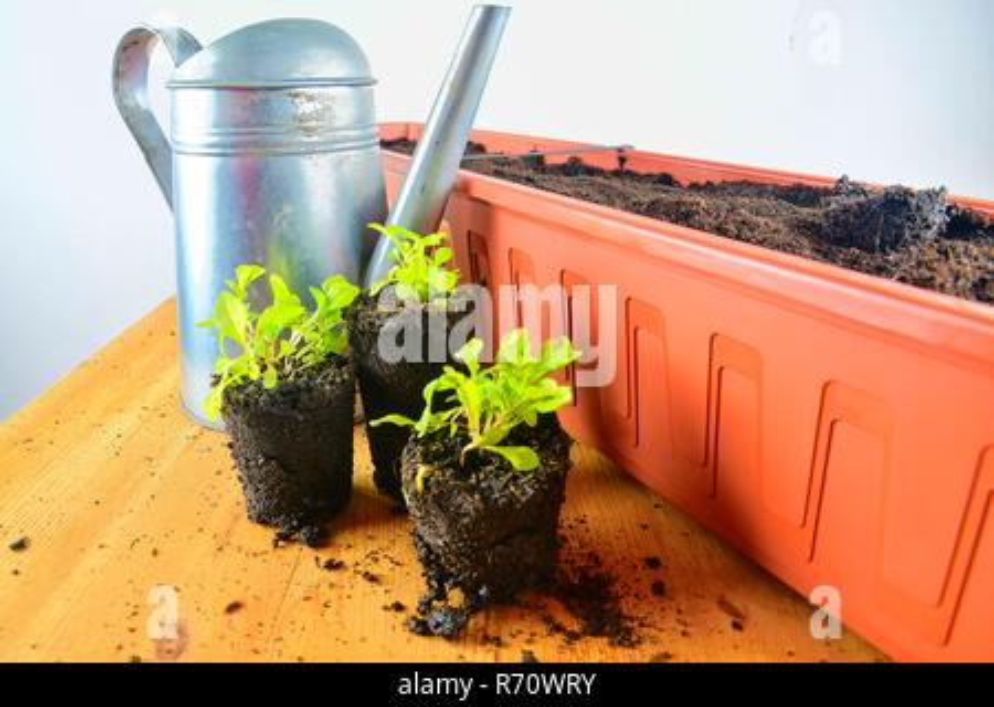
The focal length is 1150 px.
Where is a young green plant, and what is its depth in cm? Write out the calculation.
Position in the image: (495, 396)
Edge pixels: (374, 425), (577, 356)
Span in pixels = √((577 - 374)² + (425 - 356)²) = 214 px
Real span ≈ 9.3 cm
Depth = focal length × real span / span in pixels = 1150 × 9.3 / 214 = 50.0 cm
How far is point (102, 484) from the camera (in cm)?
61.0
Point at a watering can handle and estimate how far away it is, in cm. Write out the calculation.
Position in the image: (138, 93)
Edge pixels: (146, 27), (171, 206)
Span in pixels = √((171 - 146)² + (206 - 27)²) = 181 px
Real span ≈ 10.6 cm
Depth = focal length × real span / span in pixels = 1150 × 10.6 / 181 = 67.3 cm
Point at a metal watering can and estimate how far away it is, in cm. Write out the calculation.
Position in the image: (255, 162)
Edge pixels: (206, 423), (272, 20)
Span in pixels = √((272 - 206)² + (423 - 20)²) = 408 px
Real span ≈ 22.1 cm
Depth = focal length × real span / span in pixels = 1150 × 22.1 / 408 = 62.3 cm
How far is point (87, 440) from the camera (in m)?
0.661
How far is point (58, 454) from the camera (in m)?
0.643
